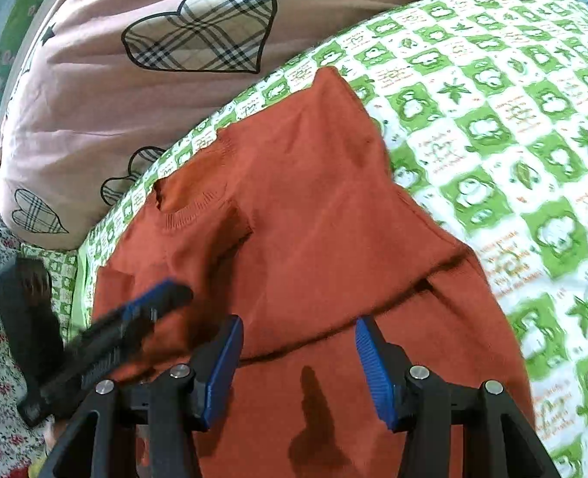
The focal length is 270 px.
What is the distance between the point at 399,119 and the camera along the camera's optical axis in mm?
169

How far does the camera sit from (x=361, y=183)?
0.158 m

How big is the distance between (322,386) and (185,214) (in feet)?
0.718

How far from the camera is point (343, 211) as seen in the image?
16.4 centimetres

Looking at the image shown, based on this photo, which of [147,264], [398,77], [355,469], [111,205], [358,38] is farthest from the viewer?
[111,205]

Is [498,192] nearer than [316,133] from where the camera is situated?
Yes

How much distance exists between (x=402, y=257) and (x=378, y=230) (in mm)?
22

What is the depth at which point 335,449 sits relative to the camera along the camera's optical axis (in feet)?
0.384

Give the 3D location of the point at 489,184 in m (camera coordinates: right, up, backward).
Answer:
(0.117, 0.034, -0.125)

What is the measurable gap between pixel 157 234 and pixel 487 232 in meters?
0.317

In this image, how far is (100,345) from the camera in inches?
5.64

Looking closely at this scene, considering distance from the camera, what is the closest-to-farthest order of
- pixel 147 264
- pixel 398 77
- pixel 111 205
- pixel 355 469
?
pixel 355 469 → pixel 398 77 → pixel 147 264 → pixel 111 205

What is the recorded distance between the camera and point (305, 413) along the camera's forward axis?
135mm

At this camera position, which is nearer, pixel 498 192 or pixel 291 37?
pixel 498 192

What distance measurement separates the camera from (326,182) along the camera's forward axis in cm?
17.7

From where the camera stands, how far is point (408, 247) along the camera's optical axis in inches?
5.18

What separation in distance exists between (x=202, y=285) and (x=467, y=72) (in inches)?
10.64

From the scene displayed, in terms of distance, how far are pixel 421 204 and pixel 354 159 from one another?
5.2 cm

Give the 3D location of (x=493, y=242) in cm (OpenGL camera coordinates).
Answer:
(11.0, -0.1, -11.7)

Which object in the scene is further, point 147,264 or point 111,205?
point 111,205

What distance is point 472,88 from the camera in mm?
143

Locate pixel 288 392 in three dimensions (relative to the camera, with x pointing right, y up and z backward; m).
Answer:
(-0.004, -0.096, -0.147)

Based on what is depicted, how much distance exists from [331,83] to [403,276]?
0.165m
